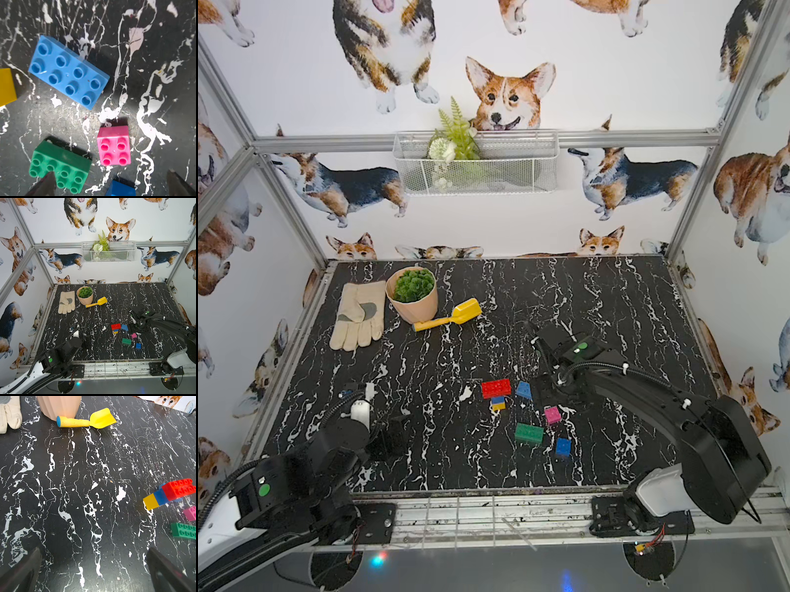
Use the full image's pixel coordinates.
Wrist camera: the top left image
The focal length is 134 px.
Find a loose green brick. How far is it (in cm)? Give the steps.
Location: (61, 163)
Edges: (32, 156), (86, 178)
Size in the image = √((86 - 32)² + (178 - 156)²) = 58 px
Real size ≈ 6.2 cm
Depth = focal length × real size / size in the image = 134 × 6.2 / 58 = 14.3 cm
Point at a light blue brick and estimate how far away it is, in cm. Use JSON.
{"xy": [69, 71], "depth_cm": 11.4}
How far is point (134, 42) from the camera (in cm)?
12.0
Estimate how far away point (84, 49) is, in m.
0.126
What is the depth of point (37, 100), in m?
0.146
